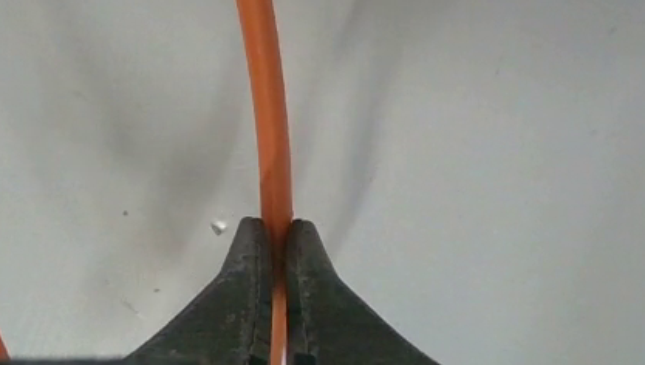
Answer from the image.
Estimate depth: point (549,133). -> About 19 centimetres.
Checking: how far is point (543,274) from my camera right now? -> Maybe 20 centimetres.
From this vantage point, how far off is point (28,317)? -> Estimated at 21 centimetres.
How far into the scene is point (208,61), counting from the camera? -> I'd estimate 19 centimetres.
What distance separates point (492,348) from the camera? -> Point (492,348) sits about 20 centimetres away.
